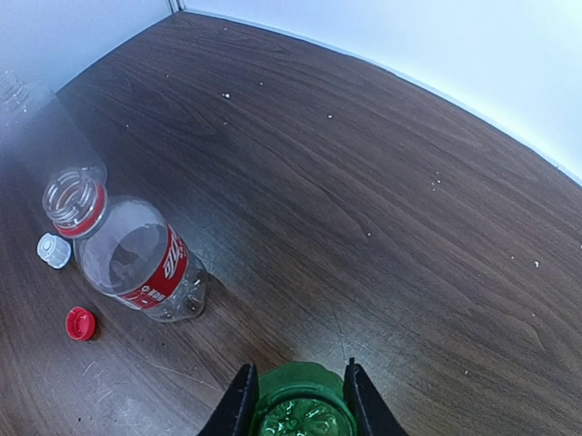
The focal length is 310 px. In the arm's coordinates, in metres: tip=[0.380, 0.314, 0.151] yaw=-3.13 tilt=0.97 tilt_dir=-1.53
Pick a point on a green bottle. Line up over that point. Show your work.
Green bottle: pixel (302, 403)
Where the gripper would land: (300, 381)
Error right in the picture: about 0.001 m
Error up in the picture: about -0.007 m
Picture right, in the arm's axes = (cos(yaw), sin(yaw)) = (cos(-3.13), sin(-3.13)) = (-1.000, -0.012)
Picture up, in the arm's axes = (-sin(yaw), cos(yaw)) = (0.012, -1.000)
Move = error right * picture right + error up * picture up = 0.001 * (-1.000, -0.012) + (-0.007) * (0.012, -1.000) = (-0.001, 0.007) m
Target = tip + move = (0.380, 0.314) + (-0.001, 0.007) = (0.379, 0.321) m
Distance to move = sqrt((-0.001)^2 + 0.007^2) = 0.007 m
Already lined up (within 0.02 m)? 0.007 < 0.02, so yes
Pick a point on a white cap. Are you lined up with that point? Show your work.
White cap: pixel (53, 249)
Where the gripper would land: (300, 381)
Error right in the picture: about -0.254 m
Error up in the picture: about 0.102 m
Picture right, in the arm's axes = (cos(yaw), sin(yaw)) = (cos(-3.13), sin(-3.13)) = (-1.000, -0.012)
Picture up, in the arm's axes = (-sin(yaw), cos(yaw)) = (0.012, -1.000)
Move = error right * picture right + error up * picture up = -0.254 * (-1.000, -0.012) + 0.102 * (0.012, -1.000) = (0.255, -0.099) m
Target = tip + move = (0.380, 0.314) + (0.255, -0.099) = (0.635, 0.215) m
Distance to move = sqrt(0.255^2 + (-0.099)^2) = 0.274 m
Lined up (within 0.02 m)? 0.274 >= 0.02, so no
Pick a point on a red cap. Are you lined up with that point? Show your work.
Red cap: pixel (79, 324)
Where the gripper would land: (300, 381)
Error right in the picture: about -0.213 m
Error up in the picture: about 0.034 m
Picture right, in the arm's axes = (cos(yaw), sin(yaw)) = (cos(-3.13), sin(-3.13)) = (-1.000, -0.012)
Picture up, in the arm's axes = (-sin(yaw), cos(yaw)) = (0.012, -1.000)
Move = error right * picture right + error up * picture up = -0.213 * (-1.000, -0.012) + 0.034 * (0.012, -1.000) = (0.213, -0.031) m
Target = tip + move = (0.380, 0.314) + (0.213, -0.031) = (0.593, 0.283) m
Distance to move = sqrt(0.213^2 + (-0.031)^2) = 0.215 m
Lined up (within 0.02 m)? 0.215 >= 0.02, so no
